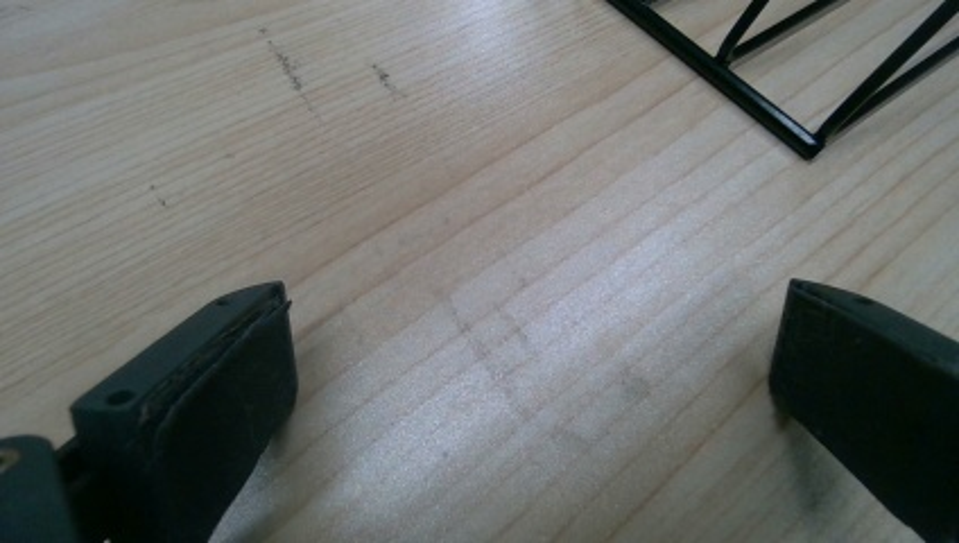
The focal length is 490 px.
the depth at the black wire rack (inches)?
4.2in
